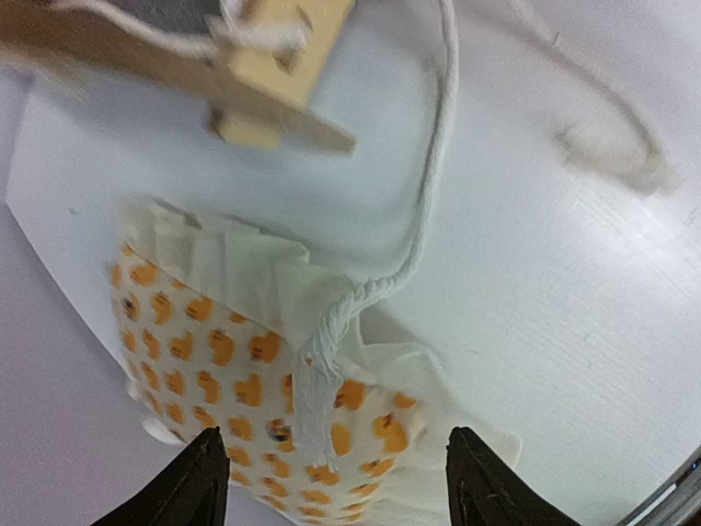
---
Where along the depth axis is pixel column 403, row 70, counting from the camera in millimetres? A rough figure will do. About 189 millimeters from the camera.
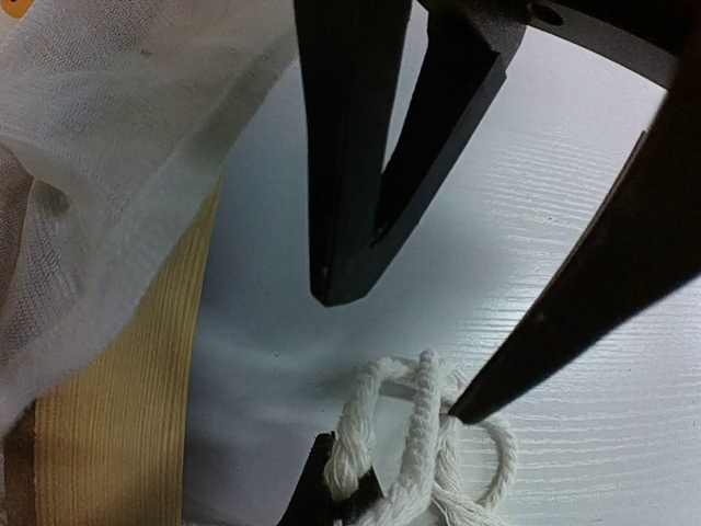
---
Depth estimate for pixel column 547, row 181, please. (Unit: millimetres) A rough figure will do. I'd estimate 146 millimeters.
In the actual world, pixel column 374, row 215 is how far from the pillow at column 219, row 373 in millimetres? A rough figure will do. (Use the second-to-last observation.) My estimate is 121 millimeters.
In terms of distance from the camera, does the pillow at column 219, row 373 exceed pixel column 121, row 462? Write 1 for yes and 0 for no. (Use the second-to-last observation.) 0
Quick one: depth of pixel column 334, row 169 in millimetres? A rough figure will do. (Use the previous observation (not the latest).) It's about 209 millimeters away.
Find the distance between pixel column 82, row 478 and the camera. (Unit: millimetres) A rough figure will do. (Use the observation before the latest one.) Depth: 200 millimeters.
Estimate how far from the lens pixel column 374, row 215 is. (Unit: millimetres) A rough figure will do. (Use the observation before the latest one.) Roughly 204 millimeters from the viewpoint.
